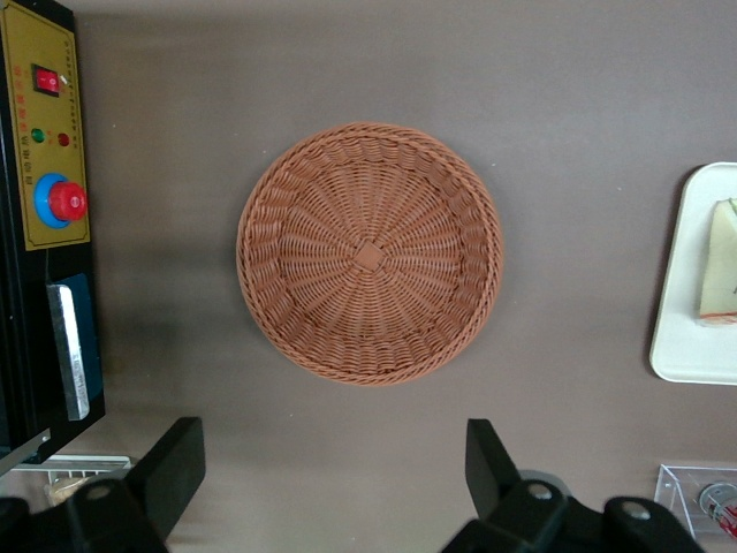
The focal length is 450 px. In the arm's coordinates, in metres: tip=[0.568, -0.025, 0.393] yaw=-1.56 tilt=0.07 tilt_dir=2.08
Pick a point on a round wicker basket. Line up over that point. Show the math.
Round wicker basket: pixel (370, 248)
Where the gripper would land: (378, 263)
Error right in the image ~ -0.011 m
Error up in the image ~ 0.018 m
Image right, in the arm's axes = (cos(yaw), sin(yaw)) = (cos(-1.56), sin(-1.56)) = (0.011, -1.000)
Image up, in the arm's axes = (-sin(yaw), cos(yaw)) = (1.000, 0.011)
Move = error right * image right + error up * image up = -0.011 * (0.011, -1.000) + 0.018 * (1.000, 0.011) = (0.018, 0.011) m
New position = tip + move = (0.568, -0.025) + (0.018, 0.011) = (0.586, -0.014) m
Length of the move = sqrt(0.018**2 + 0.011**2) = 0.021 m
Already lined up (within 0.02 m)? 0.021 >= 0.02, so no
